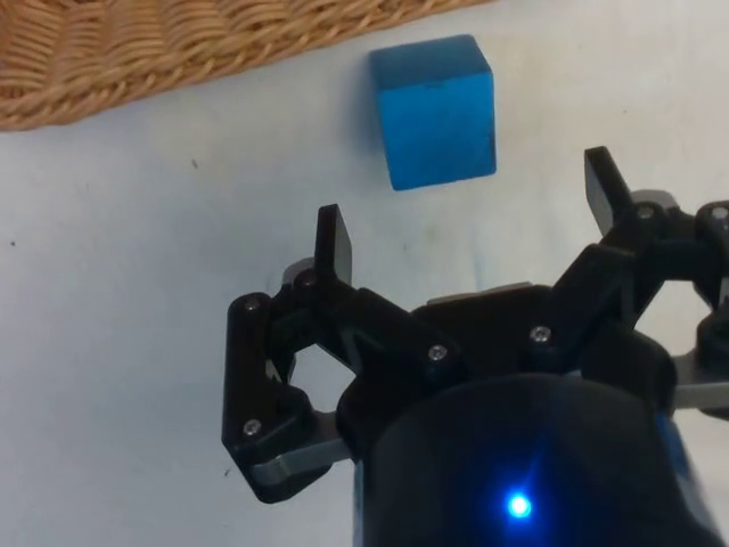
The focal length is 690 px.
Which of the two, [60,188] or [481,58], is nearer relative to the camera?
[481,58]

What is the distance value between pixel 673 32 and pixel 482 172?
0.118m

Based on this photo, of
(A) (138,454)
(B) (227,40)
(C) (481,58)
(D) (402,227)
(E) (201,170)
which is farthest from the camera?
(A) (138,454)

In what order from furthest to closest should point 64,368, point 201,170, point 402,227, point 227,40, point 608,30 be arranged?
1. point 64,368
2. point 402,227
3. point 201,170
4. point 608,30
5. point 227,40

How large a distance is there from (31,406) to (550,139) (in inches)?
14.08

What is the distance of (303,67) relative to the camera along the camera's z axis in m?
0.328

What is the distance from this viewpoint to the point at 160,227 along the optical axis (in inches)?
14.77

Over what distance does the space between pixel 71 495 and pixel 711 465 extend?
18.94 inches

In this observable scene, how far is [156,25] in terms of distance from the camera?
0.273m

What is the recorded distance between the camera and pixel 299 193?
0.369 meters

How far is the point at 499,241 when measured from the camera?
398mm

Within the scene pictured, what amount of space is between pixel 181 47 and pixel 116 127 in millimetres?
95

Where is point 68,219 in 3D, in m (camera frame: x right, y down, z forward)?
(-0.157, -0.035, 0.368)

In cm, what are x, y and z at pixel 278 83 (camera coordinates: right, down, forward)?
(-4.2, -9.7, 33.2)

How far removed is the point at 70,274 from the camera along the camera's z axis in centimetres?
38.9

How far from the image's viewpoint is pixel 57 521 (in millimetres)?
524

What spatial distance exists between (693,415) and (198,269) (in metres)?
0.362

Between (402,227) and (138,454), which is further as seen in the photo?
(138,454)

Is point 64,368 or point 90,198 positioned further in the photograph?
point 64,368

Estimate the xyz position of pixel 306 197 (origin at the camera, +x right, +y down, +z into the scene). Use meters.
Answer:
(-0.032, -0.047, 0.371)

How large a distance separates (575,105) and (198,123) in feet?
0.617

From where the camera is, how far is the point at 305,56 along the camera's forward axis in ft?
1.066

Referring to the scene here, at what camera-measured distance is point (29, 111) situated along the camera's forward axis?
0.265 meters
